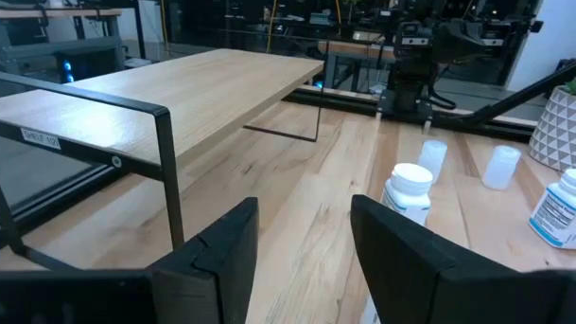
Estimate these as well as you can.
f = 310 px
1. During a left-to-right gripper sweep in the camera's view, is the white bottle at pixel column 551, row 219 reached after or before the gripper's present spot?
after
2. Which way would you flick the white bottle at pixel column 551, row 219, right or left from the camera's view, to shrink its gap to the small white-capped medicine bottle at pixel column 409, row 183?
left
